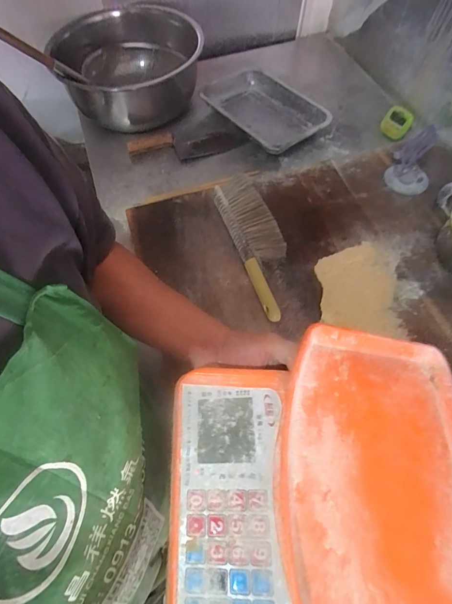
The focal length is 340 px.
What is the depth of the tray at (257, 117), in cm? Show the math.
Edges: (199, 92), (331, 119)
Real size parallel to the image plane ~ 34.3 cm
Size in the image = sqrt((331 - 199)**2 + (119 - 92)**2) = 135 px
Depth = focal length * real size / size in the image = 340 * 34.3 / 135 = 86.4 cm
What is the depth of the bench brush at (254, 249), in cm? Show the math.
Edges: (218, 184), (280, 320)
Real size parallel to the image plane ~ 27.7 cm
Size in the image = sqrt((280 - 218)**2 + (320 - 184)**2) = 149 px
Depth = focal length * real size / size in the image = 340 * 27.7 / 149 = 63.2 cm
